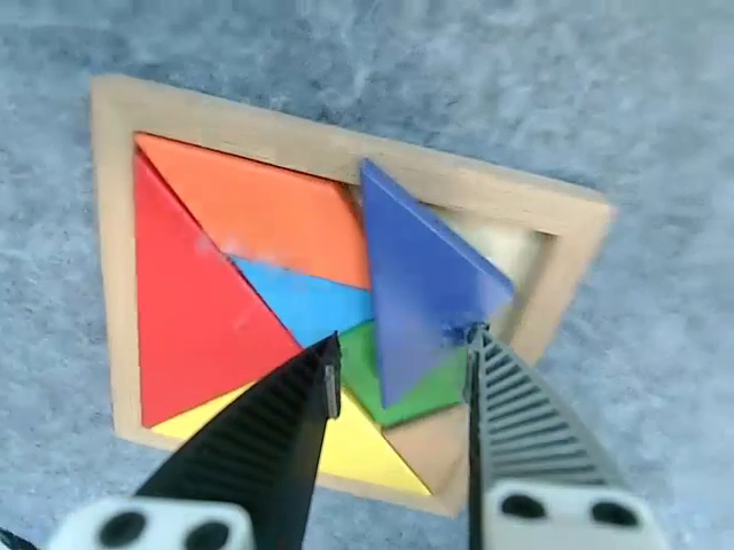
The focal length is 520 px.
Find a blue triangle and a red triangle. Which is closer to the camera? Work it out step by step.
Blue triangle: at (437, 287), depth: about 12.4 cm
Red triangle: at (212, 338), depth: about 14.7 cm
Depths: 12.4 < 14.7
Closer: blue triangle
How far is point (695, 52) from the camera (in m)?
0.107
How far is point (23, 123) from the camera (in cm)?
13.0
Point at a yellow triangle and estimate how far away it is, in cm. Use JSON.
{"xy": [356, 452], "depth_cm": 16.4}
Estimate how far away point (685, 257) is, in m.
0.129
